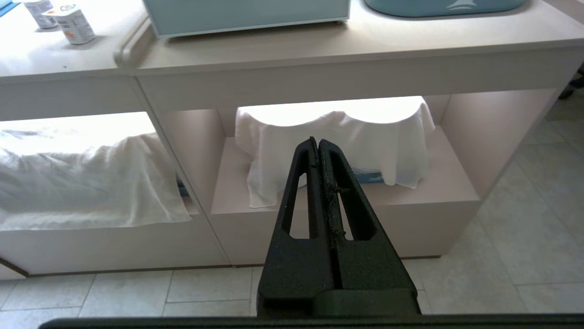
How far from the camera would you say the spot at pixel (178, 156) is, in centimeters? about 72.5 centimeters
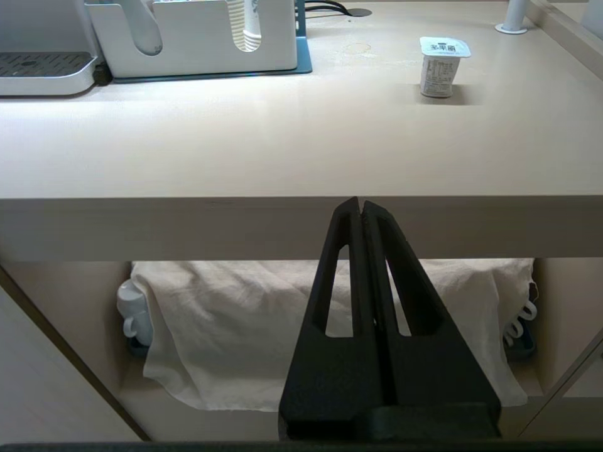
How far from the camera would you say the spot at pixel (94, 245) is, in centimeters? about 47.2 centimeters
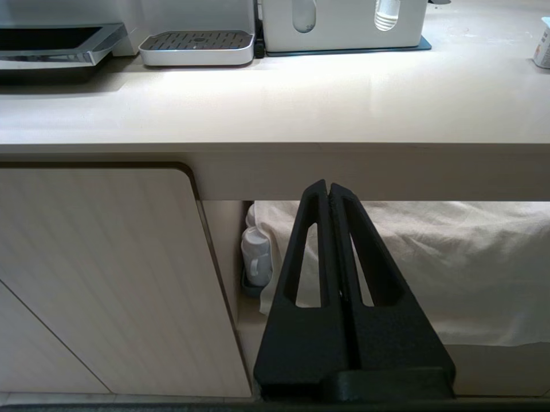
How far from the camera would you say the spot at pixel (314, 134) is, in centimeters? about 46.8 centimeters
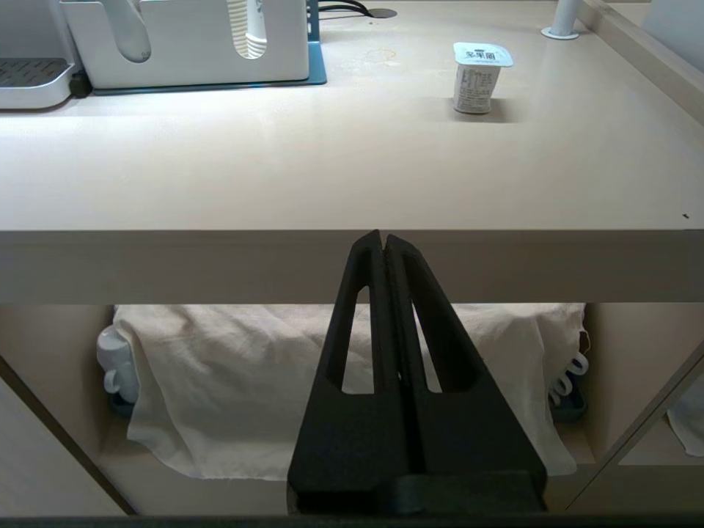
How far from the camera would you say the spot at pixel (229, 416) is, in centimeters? about 77.0 centimeters
